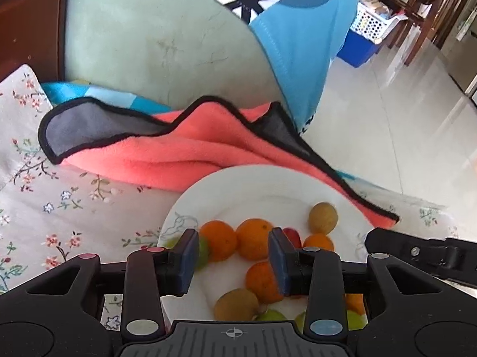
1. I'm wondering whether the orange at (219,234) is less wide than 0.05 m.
yes
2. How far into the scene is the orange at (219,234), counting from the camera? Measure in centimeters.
Looks like 22 cm.
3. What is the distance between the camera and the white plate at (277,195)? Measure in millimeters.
It's 283 mm away.
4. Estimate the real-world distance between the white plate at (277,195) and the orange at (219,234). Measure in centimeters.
9 cm
